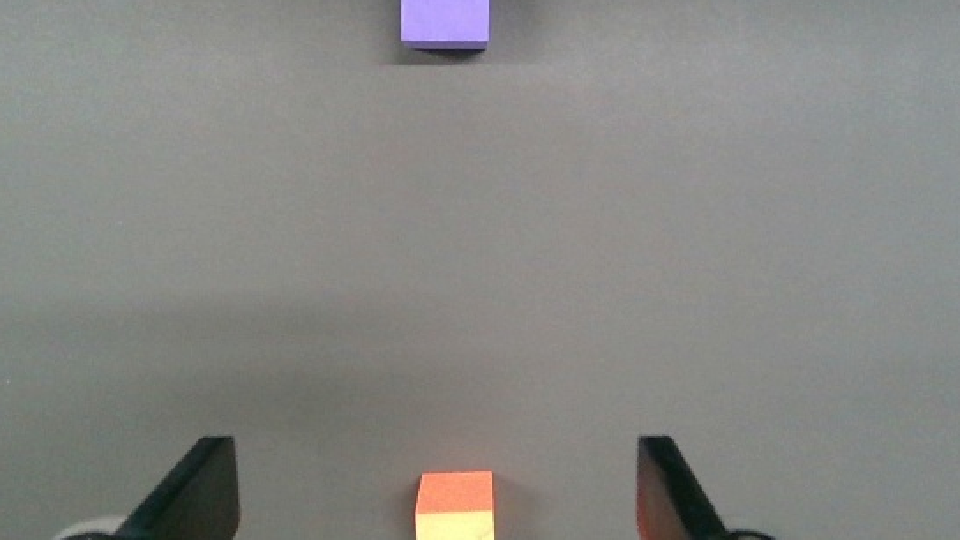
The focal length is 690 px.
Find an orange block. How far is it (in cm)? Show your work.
Pixel: (454, 516)
Edges: (417, 529), (493, 528)
Apparent size = √((493 − 417)² + (529 − 528)²) = 76 px
Real size ≈ 5.9 cm
Depth = focal length × real size ÷ apparent size = 690 × 5.9 ÷ 76 = 53.6 cm
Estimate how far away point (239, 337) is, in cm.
56.2
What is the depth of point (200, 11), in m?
0.52
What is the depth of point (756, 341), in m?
0.56
